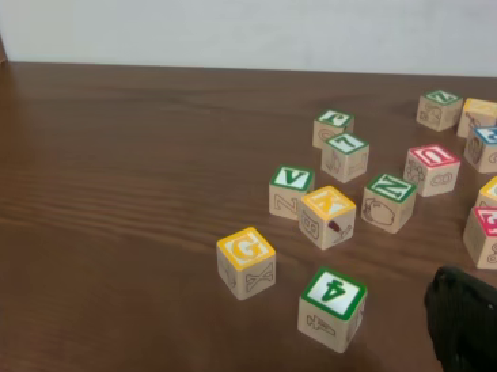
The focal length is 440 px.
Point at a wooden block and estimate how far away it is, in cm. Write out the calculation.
Location: (334, 293)
Endpoints: (316, 339), (347, 277)
Span in the image = √((347 − 316)² + (339 − 277)²) = 69 px
Actual span ≈ 4.1 cm
Distance from the camera = focal length × actual span / span in the image = 440 × 4.1 / 69 = 26.1 cm
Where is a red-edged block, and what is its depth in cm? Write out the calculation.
Location: (431, 170)
Endpoints: (426, 195), (436, 144)
Span in the image = √((436 − 426)² + (195 − 144)²) = 52 px
Actual span ≈ 4.5 cm
Distance from the camera = focal length × actual span / span in the image = 440 × 4.5 / 52 = 38.1 cm
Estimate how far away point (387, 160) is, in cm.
41.6
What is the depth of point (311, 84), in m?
0.569
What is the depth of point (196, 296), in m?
0.299
